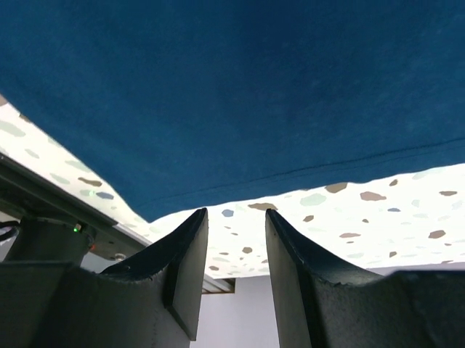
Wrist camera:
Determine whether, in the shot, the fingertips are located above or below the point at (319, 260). Above
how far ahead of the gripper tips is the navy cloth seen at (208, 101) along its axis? Around 5.4 cm
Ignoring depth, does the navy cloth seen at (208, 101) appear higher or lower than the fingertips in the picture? Higher
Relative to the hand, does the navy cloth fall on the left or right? Left
